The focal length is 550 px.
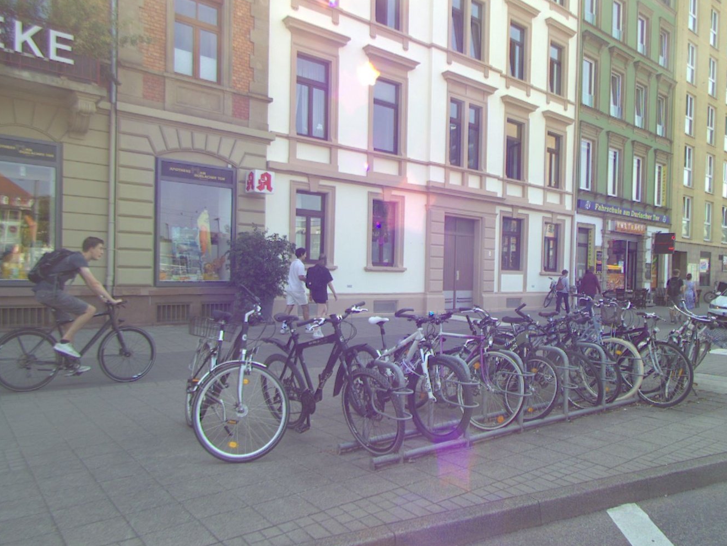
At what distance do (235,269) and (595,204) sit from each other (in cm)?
1693

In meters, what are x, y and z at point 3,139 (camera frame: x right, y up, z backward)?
(-6.72, 2.39, -10.59)

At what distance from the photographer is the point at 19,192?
14.3m

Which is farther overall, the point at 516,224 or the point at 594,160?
the point at 594,160

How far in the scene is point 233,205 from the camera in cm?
1322

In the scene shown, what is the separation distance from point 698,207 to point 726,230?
14.4 ft

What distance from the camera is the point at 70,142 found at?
11.3 meters

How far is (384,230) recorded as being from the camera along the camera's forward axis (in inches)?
780

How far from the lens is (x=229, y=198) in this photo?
1324cm

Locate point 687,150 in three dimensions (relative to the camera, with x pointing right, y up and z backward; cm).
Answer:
(1883, 686, -3110)

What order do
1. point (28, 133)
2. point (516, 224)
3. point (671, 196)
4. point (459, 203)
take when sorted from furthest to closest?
1. point (671, 196)
2. point (516, 224)
3. point (459, 203)
4. point (28, 133)

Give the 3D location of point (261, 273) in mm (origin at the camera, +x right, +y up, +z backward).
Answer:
(-2417, -25, -13145)

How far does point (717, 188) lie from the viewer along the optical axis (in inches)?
1234

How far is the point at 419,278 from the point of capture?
1717 cm

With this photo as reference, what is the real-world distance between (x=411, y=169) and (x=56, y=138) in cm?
951

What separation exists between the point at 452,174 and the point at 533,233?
4823 mm

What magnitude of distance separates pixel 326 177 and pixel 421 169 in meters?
3.59

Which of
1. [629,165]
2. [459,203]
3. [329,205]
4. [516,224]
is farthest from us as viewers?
[629,165]

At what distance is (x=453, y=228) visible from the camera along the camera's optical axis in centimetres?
2002

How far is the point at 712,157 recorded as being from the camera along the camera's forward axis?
31434 mm

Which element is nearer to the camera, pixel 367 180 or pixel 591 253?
pixel 367 180

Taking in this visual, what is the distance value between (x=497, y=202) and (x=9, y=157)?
47.1 feet

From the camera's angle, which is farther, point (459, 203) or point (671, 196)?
point (671, 196)
